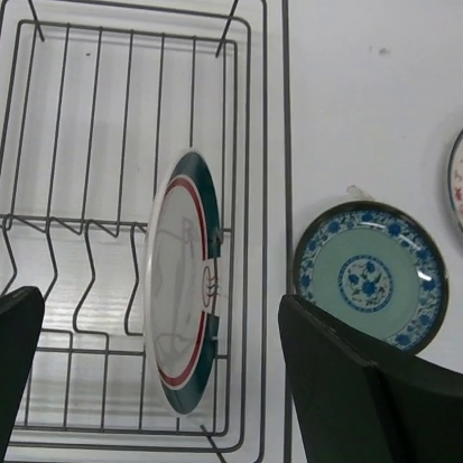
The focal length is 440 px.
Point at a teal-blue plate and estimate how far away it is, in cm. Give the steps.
Pixel: (369, 264)
Edge pixels: (307, 228), (445, 309)
Size in the image = √((445 - 307)² + (309 - 228)²) = 160 px
True size ≈ 14.7 cm
Depth = focal length · true size / size in the image = 440 · 14.7 / 160 = 40.4 cm
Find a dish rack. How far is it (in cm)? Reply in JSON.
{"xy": [70, 90], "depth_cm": 42.5}
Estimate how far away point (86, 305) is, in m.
0.387
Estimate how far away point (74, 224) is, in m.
0.400
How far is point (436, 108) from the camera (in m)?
0.460
